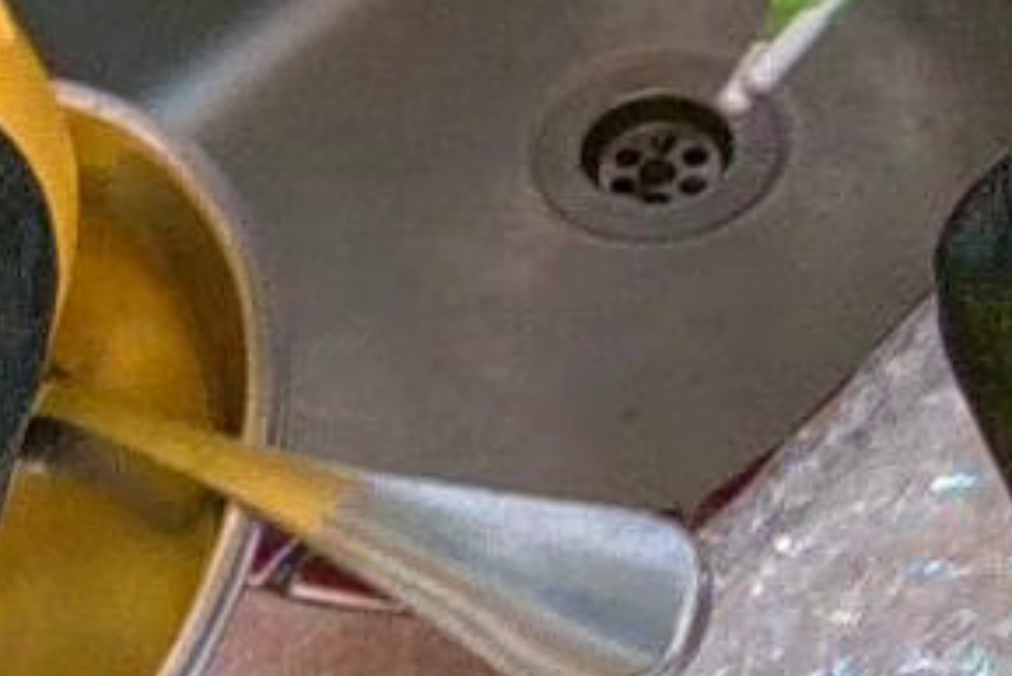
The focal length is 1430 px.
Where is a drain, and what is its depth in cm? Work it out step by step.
Pixel: (639, 155)
Endpoints: (534, 147), (782, 147)
Size in pixels = 782 - 534 = 248 px
Real size: about 8.3 cm
Distance = focal length * real size / size in pixels = 1430 * 8.3 / 248 = 47.9 cm
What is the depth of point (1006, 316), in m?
0.09
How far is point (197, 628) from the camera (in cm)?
17.4
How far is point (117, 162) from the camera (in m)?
0.25
